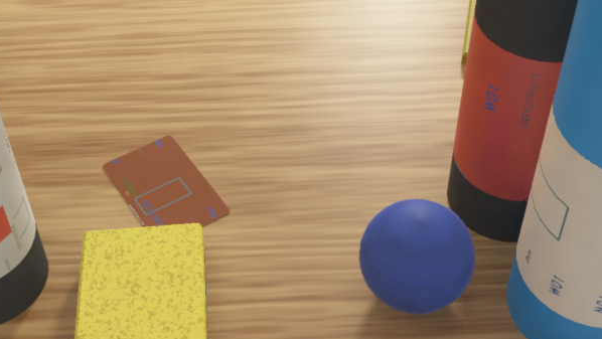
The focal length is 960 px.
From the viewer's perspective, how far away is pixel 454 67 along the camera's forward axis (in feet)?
2.377

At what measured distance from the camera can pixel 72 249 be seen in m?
0.611

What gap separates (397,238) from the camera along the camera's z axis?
536mm

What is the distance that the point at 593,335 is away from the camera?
0.529m

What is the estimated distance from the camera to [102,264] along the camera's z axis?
572 mm

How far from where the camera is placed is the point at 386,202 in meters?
0.635

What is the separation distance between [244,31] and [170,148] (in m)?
0.136

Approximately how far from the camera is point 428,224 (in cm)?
53.7

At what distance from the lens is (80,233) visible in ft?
2.032

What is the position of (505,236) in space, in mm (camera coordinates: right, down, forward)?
(128, 42, 609)

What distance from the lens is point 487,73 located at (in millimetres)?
529

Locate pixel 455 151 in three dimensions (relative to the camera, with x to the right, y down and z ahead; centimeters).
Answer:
(9.6, -1.1, 60.2)

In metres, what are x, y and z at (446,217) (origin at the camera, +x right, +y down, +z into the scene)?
(0.082, 0.027, 0.545)
